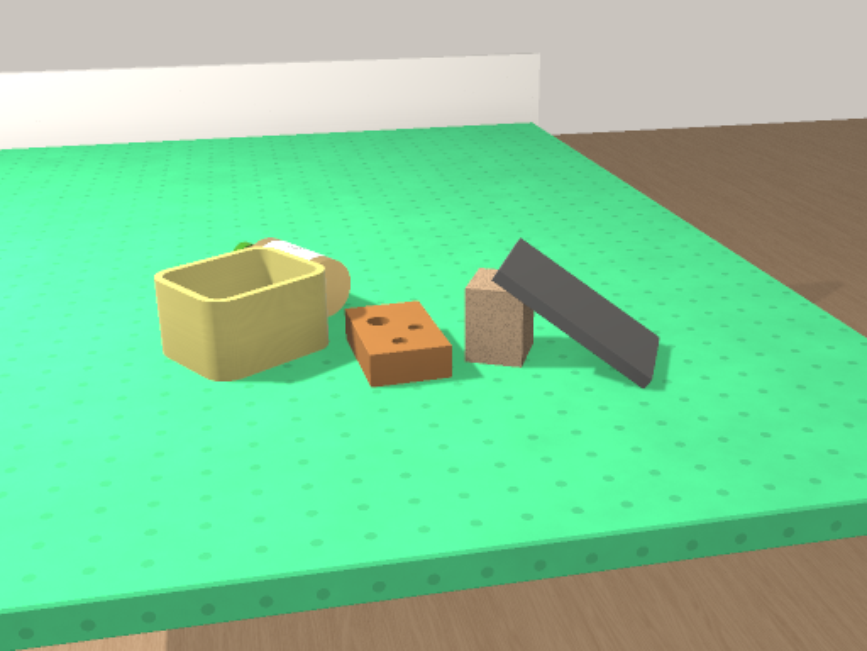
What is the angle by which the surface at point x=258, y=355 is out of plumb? 0°
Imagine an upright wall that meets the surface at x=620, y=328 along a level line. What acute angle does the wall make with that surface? 57°
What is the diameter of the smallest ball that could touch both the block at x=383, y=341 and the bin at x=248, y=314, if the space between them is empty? 1.7 cm
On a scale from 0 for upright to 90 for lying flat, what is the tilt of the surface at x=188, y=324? 0°
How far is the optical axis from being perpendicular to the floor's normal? 22°
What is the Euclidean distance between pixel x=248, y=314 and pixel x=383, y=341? 11.6 cm
